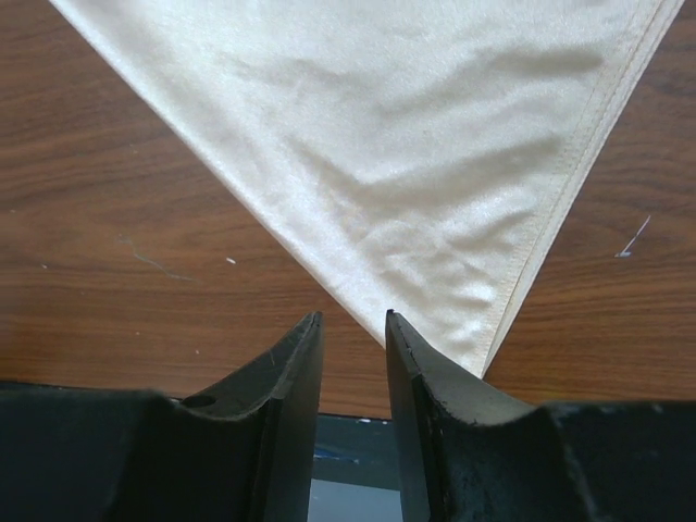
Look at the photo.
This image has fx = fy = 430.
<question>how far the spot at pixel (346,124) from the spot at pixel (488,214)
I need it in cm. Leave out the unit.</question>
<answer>7.8</answer>
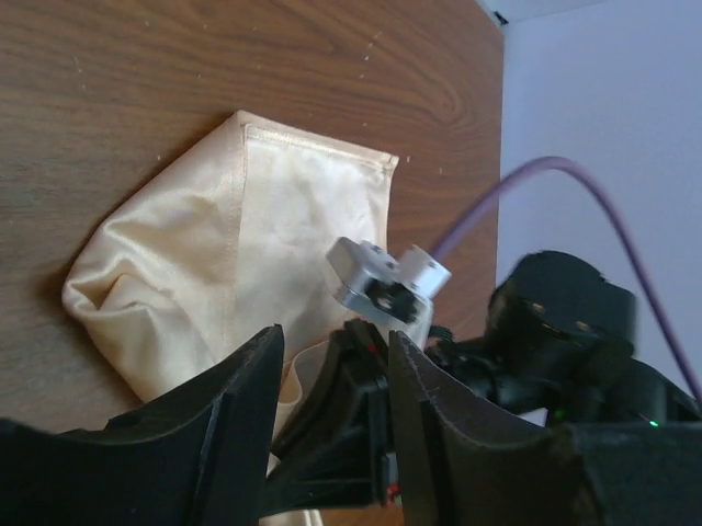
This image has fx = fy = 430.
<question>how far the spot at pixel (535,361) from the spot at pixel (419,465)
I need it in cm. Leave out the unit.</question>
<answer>17.9</answer>
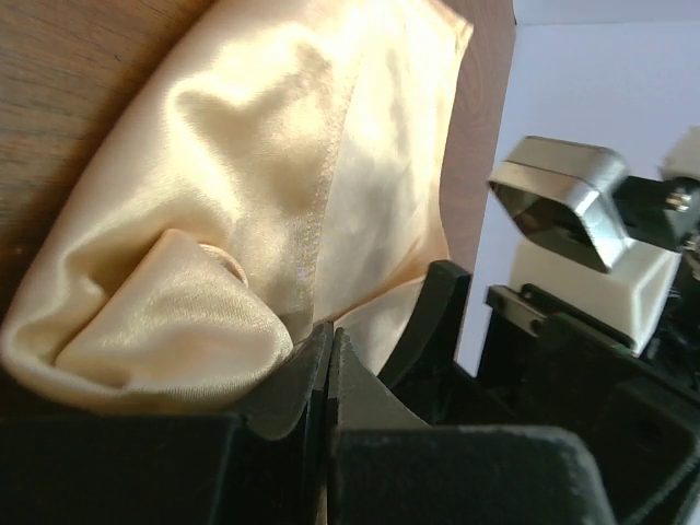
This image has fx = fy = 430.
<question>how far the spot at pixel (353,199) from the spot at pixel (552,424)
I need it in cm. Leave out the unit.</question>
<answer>11.3</answer>
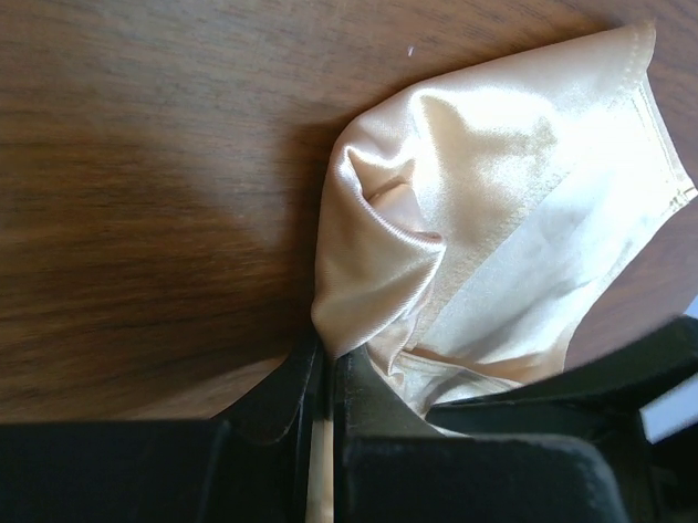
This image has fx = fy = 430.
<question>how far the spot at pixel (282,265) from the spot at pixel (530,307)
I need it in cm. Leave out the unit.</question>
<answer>16.4</answer>
